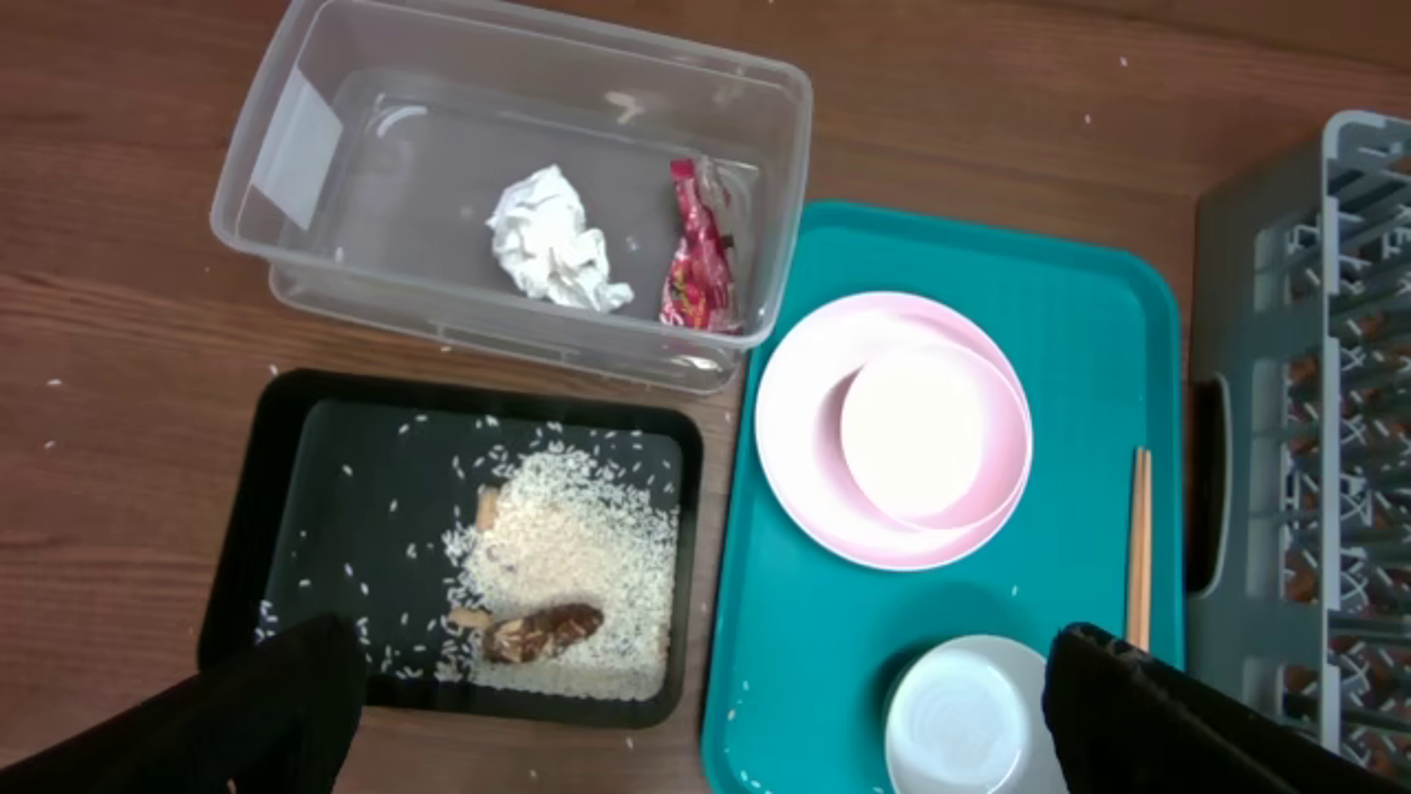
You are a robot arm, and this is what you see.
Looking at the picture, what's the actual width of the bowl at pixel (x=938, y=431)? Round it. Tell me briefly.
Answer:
A gripper closing on the bowl at pixel (x=938, y=431) needs an opening of about 0.12 m.
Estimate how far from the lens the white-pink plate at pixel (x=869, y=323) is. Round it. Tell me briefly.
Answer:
The white-pink plate at pixel (x=869, y=323) is at a depth of 0.49 m.
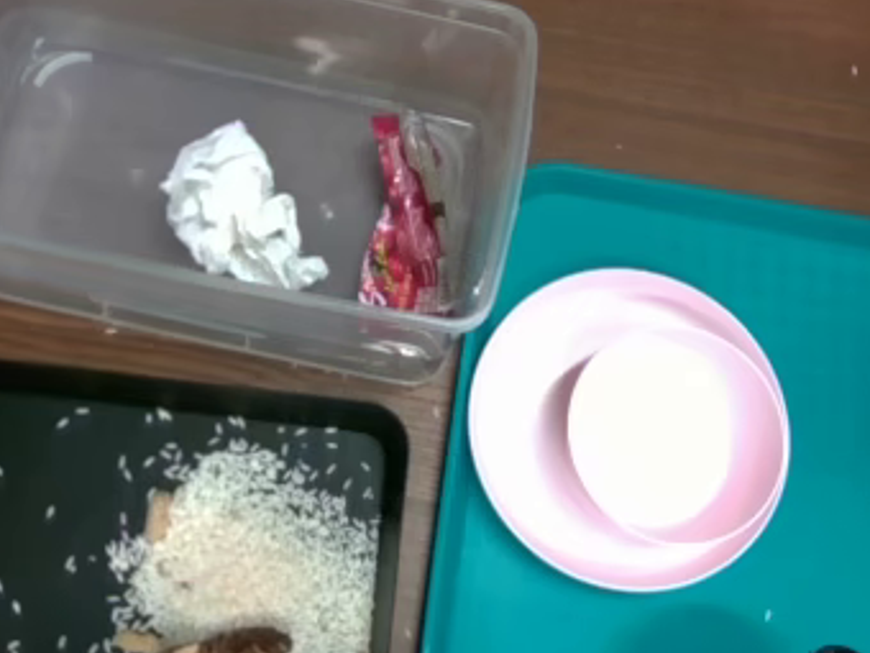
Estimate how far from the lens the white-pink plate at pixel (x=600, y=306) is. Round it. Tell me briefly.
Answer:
The white-pink plate at pixel (x=600, y=306) is at a depth of 0.49 m.
